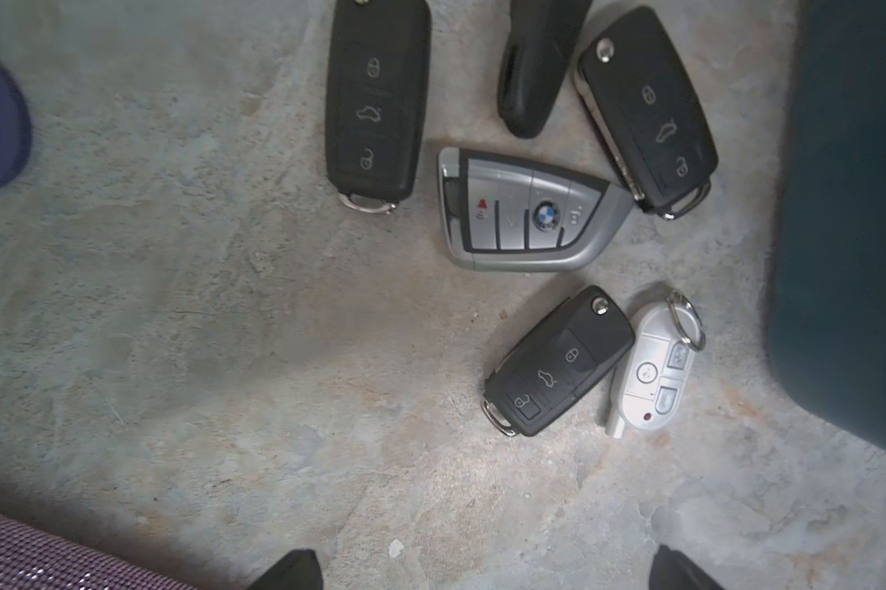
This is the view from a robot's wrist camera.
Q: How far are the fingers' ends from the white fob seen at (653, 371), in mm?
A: About 104 millimeters.
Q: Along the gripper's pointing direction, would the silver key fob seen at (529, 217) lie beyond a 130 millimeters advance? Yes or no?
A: No.
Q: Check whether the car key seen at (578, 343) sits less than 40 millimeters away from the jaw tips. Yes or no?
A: No.
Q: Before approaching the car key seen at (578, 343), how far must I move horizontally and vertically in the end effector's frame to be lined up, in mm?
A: 36 millimeters to the right / 22 millimeters up.
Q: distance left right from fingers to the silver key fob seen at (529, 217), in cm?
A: 1.5 centimeters to the right.
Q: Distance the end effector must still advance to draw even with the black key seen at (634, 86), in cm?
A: About 9.7 centimeters.
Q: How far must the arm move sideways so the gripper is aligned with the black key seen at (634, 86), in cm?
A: 5.2 centimeters to the right.
